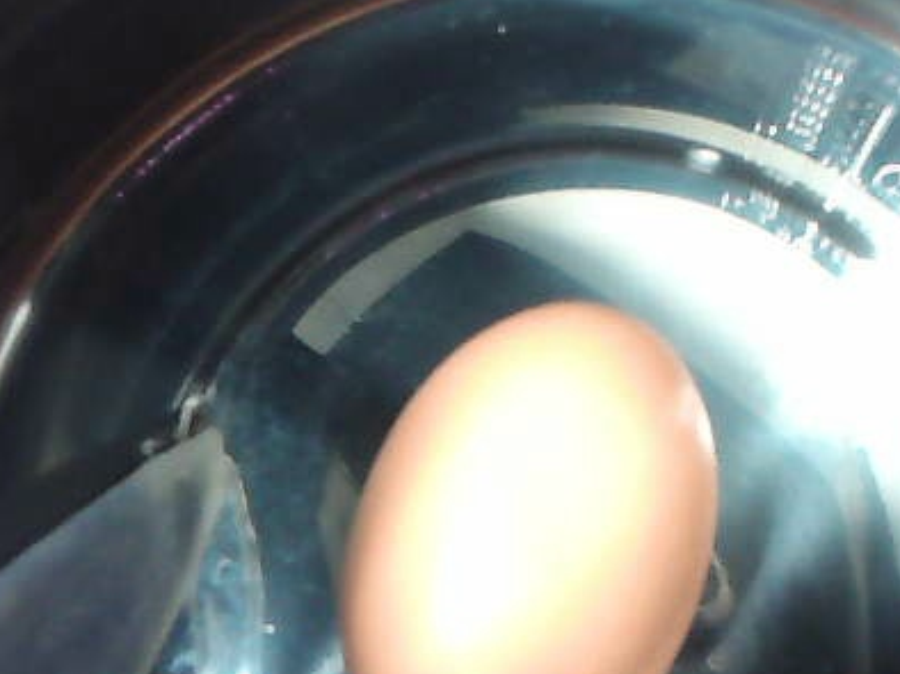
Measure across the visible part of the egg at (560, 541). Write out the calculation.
True size ≈ 4.1 cm
Opposite edges: (350, 541), (713, 541)
Size in the image = 713 - 350 = 363 px
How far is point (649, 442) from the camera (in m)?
0.112
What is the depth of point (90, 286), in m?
0.154
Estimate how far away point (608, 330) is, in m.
0.120
